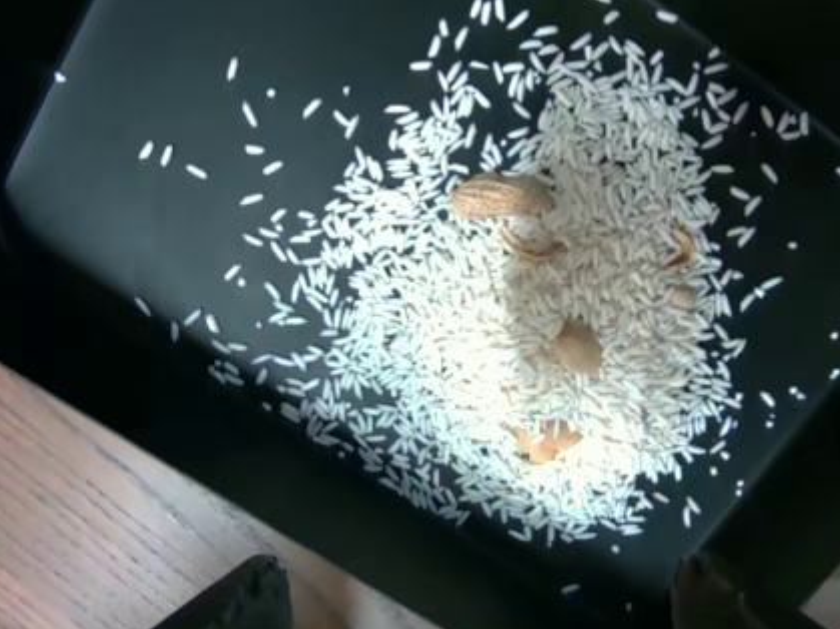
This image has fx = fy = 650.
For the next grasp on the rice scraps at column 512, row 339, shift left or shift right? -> right
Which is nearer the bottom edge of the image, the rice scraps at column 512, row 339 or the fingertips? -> the fingertips
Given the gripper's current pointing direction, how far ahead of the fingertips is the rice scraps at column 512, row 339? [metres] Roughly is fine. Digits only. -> 0.11
